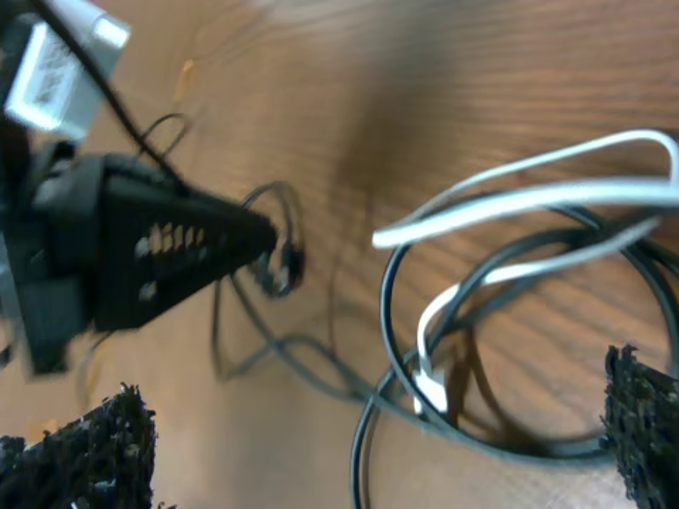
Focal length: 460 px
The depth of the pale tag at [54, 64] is 15.4 centimetres.
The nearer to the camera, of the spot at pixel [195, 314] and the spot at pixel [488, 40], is the spot at pixel [488, 40].
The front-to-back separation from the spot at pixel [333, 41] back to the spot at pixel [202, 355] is 6.8 centimetres.
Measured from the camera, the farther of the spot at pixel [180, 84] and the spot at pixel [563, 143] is the spot at pixel [180, 84].
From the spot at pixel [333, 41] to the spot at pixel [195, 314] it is 28.3 centimetres.
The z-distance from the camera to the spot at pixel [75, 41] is 15.0 centimetres.
